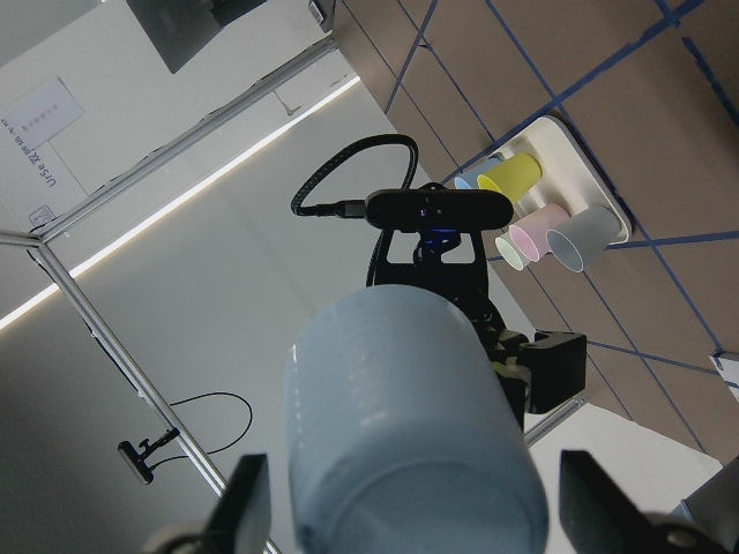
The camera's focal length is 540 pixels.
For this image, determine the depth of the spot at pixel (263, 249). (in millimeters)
2439
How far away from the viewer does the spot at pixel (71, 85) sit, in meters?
2.393
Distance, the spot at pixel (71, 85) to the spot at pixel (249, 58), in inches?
31.6
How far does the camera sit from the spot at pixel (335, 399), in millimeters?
145
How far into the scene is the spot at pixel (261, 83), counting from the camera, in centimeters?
137.1
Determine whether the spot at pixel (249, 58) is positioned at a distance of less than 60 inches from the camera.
No.
